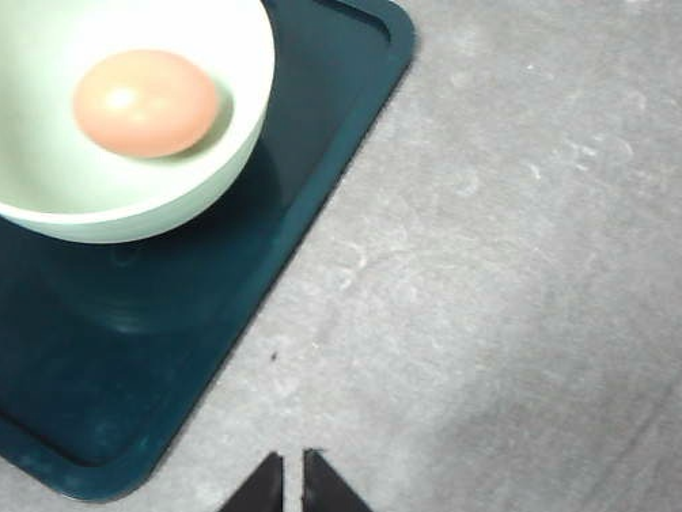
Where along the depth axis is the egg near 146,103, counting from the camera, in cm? It's 24.6 centimetres away.
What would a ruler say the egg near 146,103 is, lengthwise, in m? It's 0.061 metres long.
